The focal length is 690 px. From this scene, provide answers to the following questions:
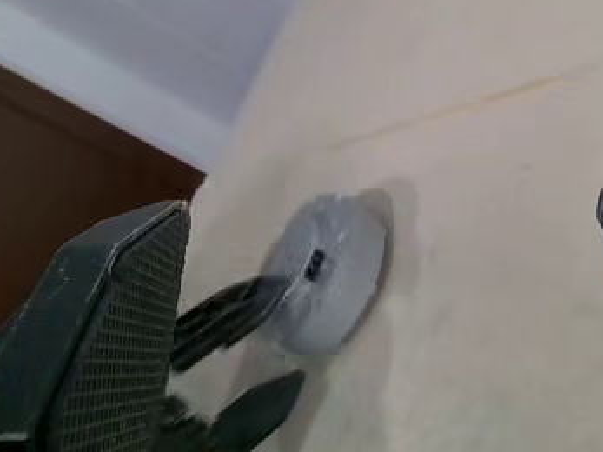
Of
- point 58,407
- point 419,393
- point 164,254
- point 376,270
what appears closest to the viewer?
point 58,407

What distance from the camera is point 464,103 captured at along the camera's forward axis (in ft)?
1.034

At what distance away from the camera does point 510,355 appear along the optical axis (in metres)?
0.228

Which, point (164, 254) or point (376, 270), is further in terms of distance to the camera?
point (376, 270)

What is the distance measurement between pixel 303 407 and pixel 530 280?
138mm

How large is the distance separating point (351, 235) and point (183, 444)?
0.117 m

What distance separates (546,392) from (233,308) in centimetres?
18.2

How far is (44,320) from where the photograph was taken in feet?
0.227

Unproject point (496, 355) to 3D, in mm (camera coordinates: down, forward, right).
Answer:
(43, 233, 65)

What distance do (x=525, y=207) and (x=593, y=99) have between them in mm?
46

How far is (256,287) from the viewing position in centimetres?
36.3

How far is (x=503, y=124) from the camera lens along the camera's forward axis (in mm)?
281

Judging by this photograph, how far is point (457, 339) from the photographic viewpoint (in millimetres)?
254

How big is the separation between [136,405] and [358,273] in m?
0.245

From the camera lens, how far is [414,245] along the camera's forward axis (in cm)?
30.4

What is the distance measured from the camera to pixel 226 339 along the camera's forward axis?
14.11 inches

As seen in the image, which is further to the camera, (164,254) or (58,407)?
(164,254)

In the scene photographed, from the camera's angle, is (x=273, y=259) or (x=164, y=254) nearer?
(x=164, y=254)

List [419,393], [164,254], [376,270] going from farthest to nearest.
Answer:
[376,270] → [419,393] → [164,254]

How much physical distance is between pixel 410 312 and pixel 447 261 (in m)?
0.026

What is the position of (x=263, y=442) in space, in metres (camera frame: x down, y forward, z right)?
(0.103, 0.345, -0.018)

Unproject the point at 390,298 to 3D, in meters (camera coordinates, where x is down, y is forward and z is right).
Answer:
(0.031, 0.305, 0.039)

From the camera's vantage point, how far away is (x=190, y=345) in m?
0.352
